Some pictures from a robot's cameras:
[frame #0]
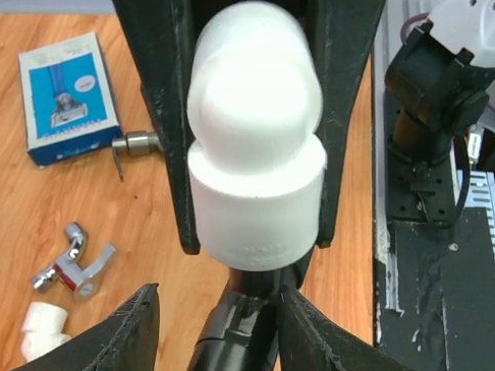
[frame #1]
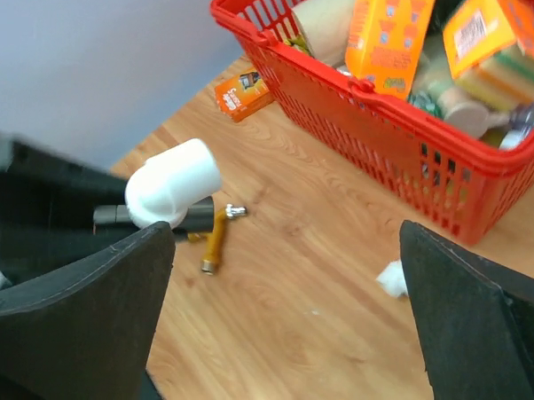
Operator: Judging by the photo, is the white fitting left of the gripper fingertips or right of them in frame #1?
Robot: left
